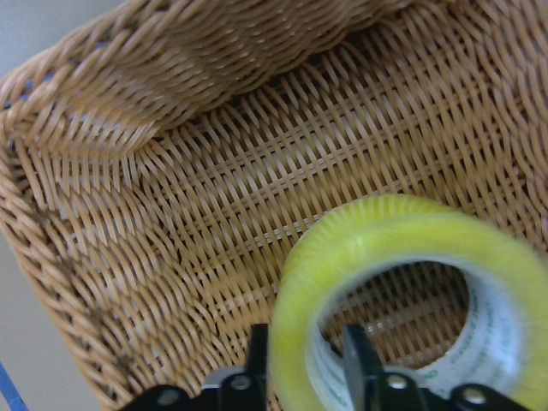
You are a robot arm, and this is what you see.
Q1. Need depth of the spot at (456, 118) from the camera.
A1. It's about 206 millimetres away.

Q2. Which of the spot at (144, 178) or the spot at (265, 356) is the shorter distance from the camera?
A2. The spot at (265, 356) is closest.

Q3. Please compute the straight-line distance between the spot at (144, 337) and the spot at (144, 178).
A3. Looks like 83 millimetres.

